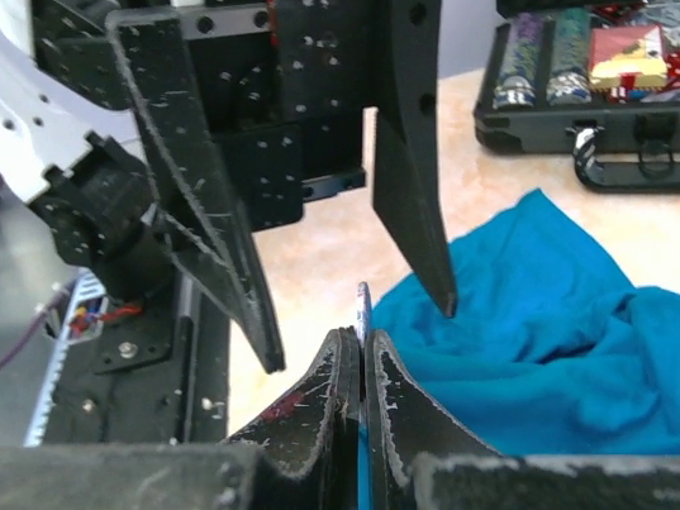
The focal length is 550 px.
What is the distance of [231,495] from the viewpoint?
32 millimetres

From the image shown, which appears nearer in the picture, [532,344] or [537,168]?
[532,344]

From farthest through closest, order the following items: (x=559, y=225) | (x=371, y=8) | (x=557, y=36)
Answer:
1. (x=557, y=36)
2. (x=559, y=225)
3. (x=371, y=8)

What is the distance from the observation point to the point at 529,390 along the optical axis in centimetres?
31.4

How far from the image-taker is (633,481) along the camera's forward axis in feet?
0.101

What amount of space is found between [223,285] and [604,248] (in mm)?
312

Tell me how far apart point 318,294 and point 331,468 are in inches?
16.90

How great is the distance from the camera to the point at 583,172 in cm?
48.7

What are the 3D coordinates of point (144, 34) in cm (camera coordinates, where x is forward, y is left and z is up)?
(17.2, 5.9, 6.7)

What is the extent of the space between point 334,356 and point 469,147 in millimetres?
511

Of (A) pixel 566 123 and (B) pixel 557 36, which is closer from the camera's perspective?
(A) pixel 566 123

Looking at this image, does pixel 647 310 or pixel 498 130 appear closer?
pixel 647 310

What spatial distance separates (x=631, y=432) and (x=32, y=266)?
1.982ft

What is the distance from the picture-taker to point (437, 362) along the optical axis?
36.6cm

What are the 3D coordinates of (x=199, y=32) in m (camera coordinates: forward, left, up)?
(0.194, 0.048, 0.077)

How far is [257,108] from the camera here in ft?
0.723

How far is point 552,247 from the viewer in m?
0.418

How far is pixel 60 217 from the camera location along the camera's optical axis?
0.432 meters

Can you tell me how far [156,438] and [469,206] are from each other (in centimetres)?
33.7

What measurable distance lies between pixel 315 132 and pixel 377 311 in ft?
0.755

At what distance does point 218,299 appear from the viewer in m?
0.217

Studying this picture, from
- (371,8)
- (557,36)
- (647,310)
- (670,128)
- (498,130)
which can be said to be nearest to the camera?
(371,8)

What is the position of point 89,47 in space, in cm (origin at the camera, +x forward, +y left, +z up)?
(28.7, 12.7, 10.5)
